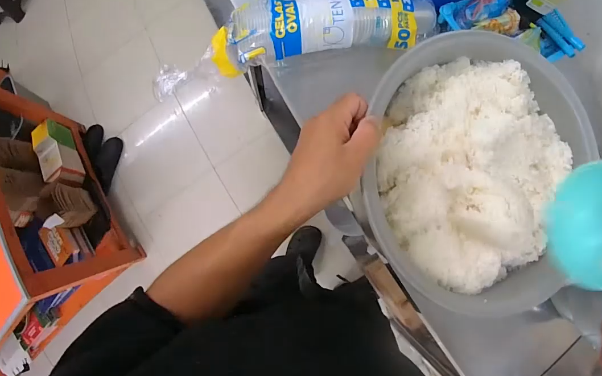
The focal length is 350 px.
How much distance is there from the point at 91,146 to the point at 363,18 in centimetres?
140.2

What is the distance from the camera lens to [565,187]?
0.22 m

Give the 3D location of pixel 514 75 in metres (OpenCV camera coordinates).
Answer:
(0.266, -0.153, 0.373)

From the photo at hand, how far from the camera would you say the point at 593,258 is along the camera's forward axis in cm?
18.8

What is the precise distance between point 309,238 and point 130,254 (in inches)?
29.77

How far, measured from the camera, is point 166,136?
55.51 inches

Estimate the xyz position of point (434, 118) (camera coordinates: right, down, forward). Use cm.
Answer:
(15.4, -8.4, 38.5)

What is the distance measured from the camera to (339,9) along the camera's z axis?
1.601ft

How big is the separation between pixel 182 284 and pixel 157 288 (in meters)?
0.04

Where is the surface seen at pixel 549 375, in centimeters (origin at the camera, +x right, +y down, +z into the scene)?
(55.8, 45.1, 57.4)

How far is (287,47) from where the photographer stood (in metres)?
0.51

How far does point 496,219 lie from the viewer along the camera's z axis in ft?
1.02

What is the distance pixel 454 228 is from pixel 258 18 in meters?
0.42

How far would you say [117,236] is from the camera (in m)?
1.25

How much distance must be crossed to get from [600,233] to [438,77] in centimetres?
28.6

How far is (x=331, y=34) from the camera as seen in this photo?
0.51 meters

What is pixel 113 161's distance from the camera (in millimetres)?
1409

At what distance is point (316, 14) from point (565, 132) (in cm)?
41.3
